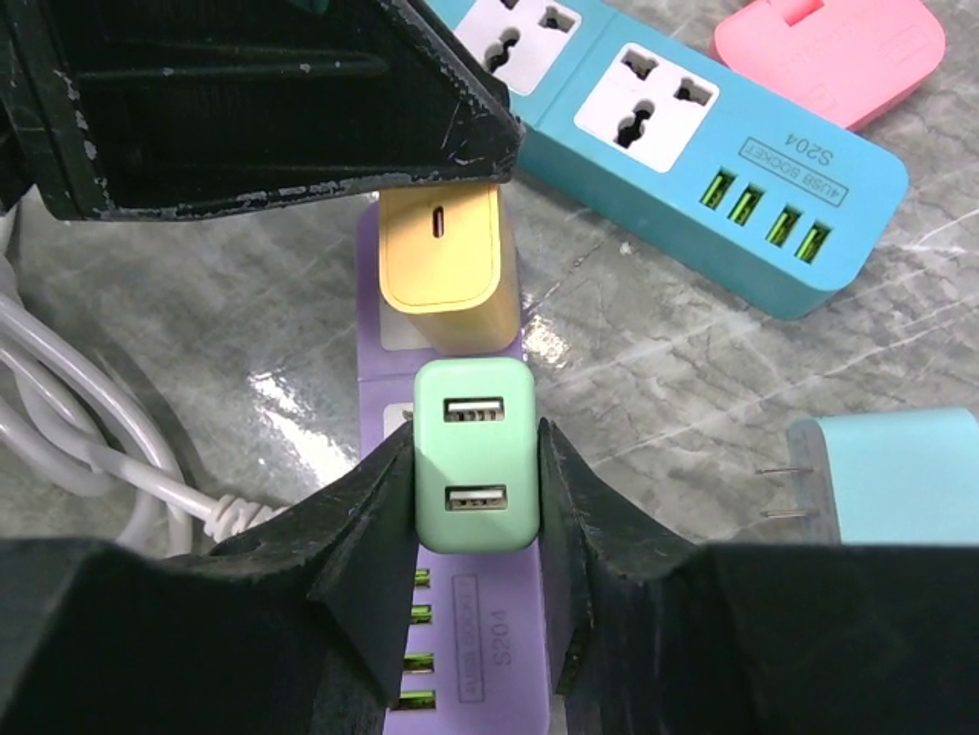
how far ahead of the gripper tips is the teal power strip at (770, 199) along its axis
Give it in mm. Just the number. 68
Estimate the straight-line distance from the gripper tips to the purple power strip at (484, 634). Give it in mm. Just the number. 56
Say which of the light teal charger at (478, 496) and the yellow charger at (447, 238) is closer to the gripper's fingertips. light teal charger
Teleop check — nudging the hand 170 millimetres forward, would it still be short of the pink adapter at (845, 57)? Yes or no? no
For alignment with the pink adapter at (845, 57), is a left correction of the hand required? Yes or no? no
